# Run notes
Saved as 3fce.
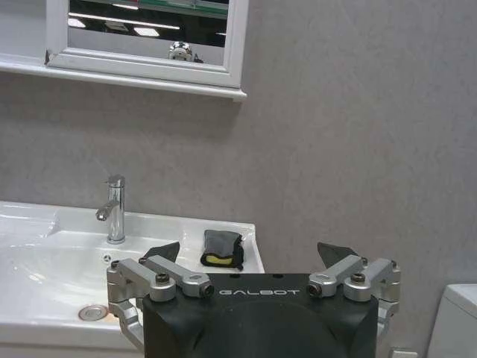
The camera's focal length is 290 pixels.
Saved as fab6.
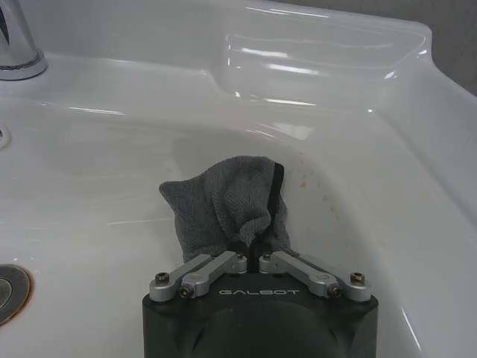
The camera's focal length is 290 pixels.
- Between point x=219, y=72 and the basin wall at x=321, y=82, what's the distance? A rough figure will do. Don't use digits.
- one hundred nine millimetres
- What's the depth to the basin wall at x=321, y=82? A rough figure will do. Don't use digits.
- three hundred seven millimetres
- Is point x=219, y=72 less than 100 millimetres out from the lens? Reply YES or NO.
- NO
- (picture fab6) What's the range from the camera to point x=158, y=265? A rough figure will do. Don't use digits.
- two hundred sixty-one millimetres
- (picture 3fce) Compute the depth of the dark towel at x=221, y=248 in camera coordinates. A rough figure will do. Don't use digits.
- seven hundred fifty-five millimetres
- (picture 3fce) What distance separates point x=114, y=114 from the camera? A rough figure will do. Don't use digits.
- eight hundred thirty-six millimetres
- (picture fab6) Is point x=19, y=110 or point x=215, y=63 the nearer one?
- point x=19, y=110
